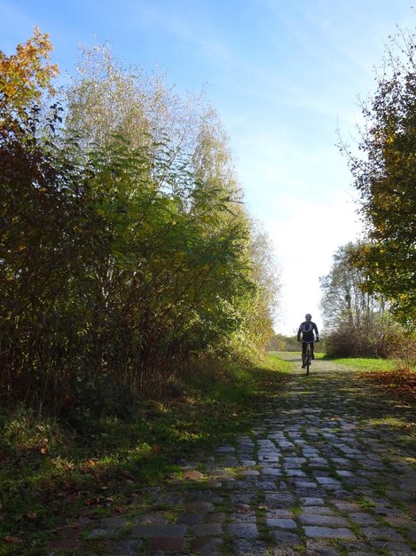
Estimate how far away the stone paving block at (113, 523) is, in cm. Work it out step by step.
Edge pixels: (101, 523), (127, 523)
Real size ≈ 21.6 cm
Size in pixels = 127 − 101 = 26 px
Focal length ≈ 470 px
Depth = focal length × real size ÷ size in pixels = 470 × 21.6 ÷ 26 = 390.5 cm
